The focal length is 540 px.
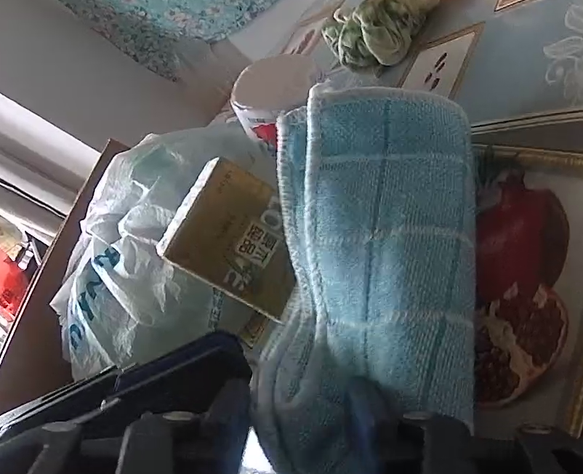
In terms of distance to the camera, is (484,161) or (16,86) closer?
(484,161)

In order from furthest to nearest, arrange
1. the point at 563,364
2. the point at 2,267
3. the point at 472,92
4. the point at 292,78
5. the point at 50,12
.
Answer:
the point at 2,267 > the point at 50,12 > the point at 292,78 > the point at 472,92 > the point at 563,364

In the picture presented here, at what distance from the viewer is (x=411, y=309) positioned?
120 millimetres

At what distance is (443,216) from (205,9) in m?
2.04

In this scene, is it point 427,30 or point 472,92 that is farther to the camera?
point 427,30

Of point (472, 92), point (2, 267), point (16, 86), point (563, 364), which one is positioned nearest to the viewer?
point (563, 364)

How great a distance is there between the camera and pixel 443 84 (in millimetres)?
265

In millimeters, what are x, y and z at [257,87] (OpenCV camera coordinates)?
(-18, -79, 281)

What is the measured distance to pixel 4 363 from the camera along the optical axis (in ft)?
1.23

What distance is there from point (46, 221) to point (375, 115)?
77.26 inches

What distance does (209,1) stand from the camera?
6.305 feet

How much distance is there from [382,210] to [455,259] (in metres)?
0.02

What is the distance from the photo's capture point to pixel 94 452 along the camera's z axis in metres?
0.08

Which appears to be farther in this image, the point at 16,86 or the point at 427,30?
the point at 16,86

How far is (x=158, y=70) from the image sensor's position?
7.095 ft

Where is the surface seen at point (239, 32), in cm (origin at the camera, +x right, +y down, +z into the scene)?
(-20.2, -79.8, 202.1)

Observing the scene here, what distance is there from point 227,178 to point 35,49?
1.95m

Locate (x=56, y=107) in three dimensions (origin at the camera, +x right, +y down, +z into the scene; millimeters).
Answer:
(-818, -459, 1752)

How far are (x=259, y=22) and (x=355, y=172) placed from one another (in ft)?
6.65

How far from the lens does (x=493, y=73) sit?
225 millimetres

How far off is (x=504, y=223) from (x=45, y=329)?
0.37m

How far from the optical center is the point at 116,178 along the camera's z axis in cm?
34.3

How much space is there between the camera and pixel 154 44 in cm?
207.6
